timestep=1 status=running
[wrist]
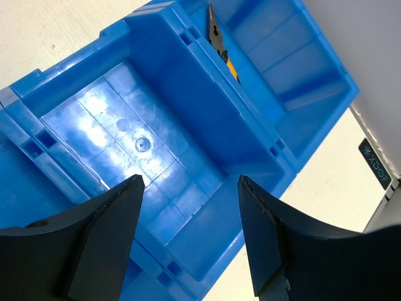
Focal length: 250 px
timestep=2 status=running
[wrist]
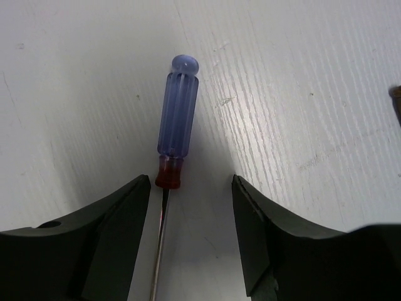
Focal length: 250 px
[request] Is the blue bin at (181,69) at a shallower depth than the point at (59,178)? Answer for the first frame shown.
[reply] nope
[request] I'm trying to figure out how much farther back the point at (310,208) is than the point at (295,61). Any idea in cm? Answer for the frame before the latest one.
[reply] That's about 7.1 centimeters.
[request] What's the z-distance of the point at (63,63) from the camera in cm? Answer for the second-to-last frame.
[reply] Roughly 23.0 centimeters from the viewpoint.
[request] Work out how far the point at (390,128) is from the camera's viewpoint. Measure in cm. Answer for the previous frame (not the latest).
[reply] Estimated at 47.1 centimeters.
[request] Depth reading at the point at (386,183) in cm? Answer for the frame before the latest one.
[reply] Close to 48.2 centimeters.
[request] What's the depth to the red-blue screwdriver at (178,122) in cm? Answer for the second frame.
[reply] Somewhere near 13.6 centimeters.
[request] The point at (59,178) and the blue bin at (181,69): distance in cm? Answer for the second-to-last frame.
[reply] Just about 15.1 centimeters.
